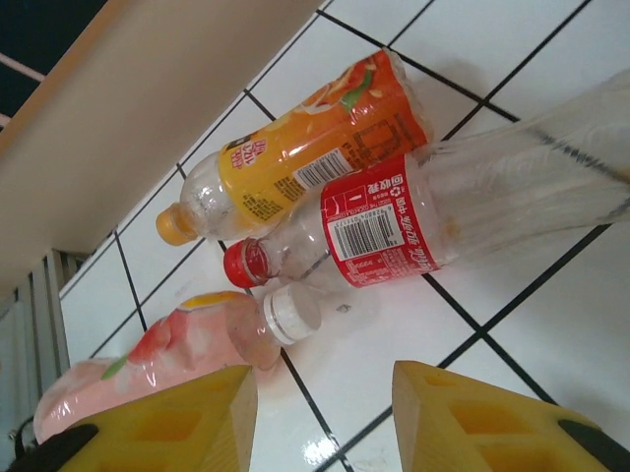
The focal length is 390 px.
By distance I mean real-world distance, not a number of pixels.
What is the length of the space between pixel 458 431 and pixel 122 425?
55mm

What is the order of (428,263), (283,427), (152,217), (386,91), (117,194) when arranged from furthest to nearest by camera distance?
(117,194)
(152,217)
(283,427)
(386,91)
(428,263)

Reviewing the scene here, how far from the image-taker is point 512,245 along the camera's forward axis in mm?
203

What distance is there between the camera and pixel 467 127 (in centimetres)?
24.0

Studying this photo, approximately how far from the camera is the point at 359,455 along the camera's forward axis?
20.5 centimetres

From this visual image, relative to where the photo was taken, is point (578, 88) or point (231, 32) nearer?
point (578, 88)

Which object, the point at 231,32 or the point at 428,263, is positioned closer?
the point at 428,263

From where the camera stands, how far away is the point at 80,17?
33.9 cm

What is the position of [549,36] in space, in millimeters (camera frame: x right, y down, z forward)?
(142, -123, 233)

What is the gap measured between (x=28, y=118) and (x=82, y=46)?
3.44 inches

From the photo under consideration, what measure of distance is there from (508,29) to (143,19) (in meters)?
0.314

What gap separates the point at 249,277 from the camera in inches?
9.23

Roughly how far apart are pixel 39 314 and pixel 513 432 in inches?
19.70

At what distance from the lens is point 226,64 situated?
410 mm

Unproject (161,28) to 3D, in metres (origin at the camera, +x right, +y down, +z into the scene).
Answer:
(-0.147, -0.204, 0.369)

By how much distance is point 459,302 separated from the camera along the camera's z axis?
0.677ft

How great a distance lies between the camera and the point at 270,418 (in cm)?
24.0
